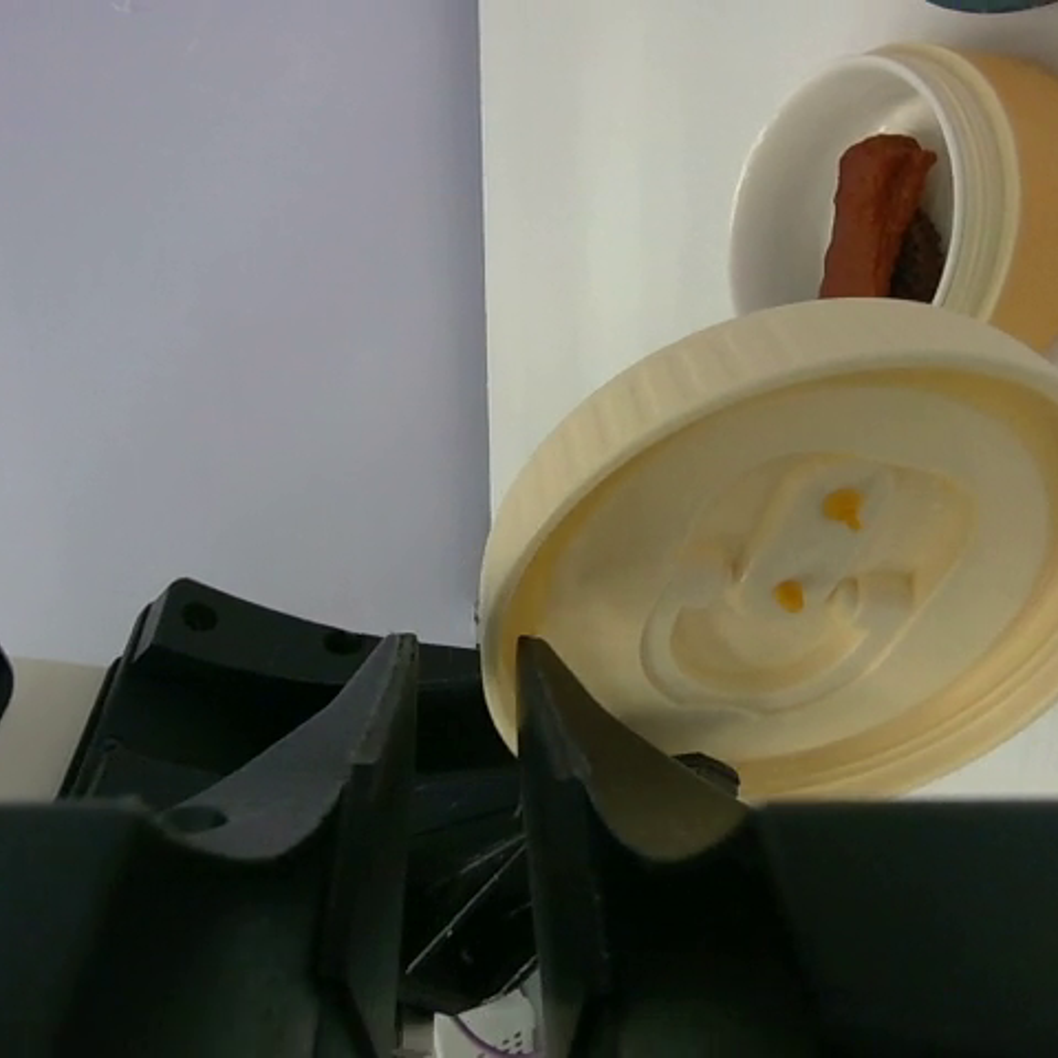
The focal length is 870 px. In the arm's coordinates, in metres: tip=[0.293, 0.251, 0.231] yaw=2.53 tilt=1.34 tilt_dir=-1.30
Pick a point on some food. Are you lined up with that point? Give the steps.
Food: at (887, 166)
Going straight down, the gripper lands at: (656, 629)
Gap right in the image ≈ -0.104 m (as if seen from straight overhead; perspective puts the point's pixel right of the landing spot)
Gap up in the image ≈ 0.108 m
Image right, in the arm's axes = (cos(yaw), sin(yaw)) = (cos(2.53), sin(2.53)) = (-0.819, 0.574)
Image up, in the arm's axes = (-sin(yaw), cos(yaw)) = (-0.574, -0.819)
Move = gap right × image right + gap up × image up = -0.104 × (-0.819, 0.574) + 0.108 × (-0.574, -0.819) = (0.023, -0.148) m
Target = tip + move = (0.293, 0.251) + (0.023, -0.148) = (0.316, 0.103) m
Length of the move = √(0.023² + (-0.148)²) = 0.150 m
Lined up (within 0.02 m)? 0.150 ≥ 0.02, so no
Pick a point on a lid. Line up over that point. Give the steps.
Lid: at (836, 538)
Going straight down, the gripper lands at: (656, 629)
Gap right in the image ≈ 0.012 m
Gap up in the image ≈ 0.017 m
Image right, in the arm's axes = (cos(yaw), sin(yaw)) = (cos(2.53), sin(2.53)) = (-0.819, 0.574)
Image up, in the arm's axes = (-sin(yaw), cos(yaw)) = (-0.574, -0.819)
Move = gap right × image right + gap up × image up = 0.012 × (-0.819, 0.574) + 0.017 × (-0.574, -0.819) = (-0.020, -0.007) m
Target = tip + move = (0.293, 0.251) + (-0.020, -0.007) = (0.273, 0.244) m
Length of the move = √((-0.020)² + (-0.007)²) = 0.021 m
Lined up to begin with (within 0.02 m)? 0.021 ≥ 0.02, so no
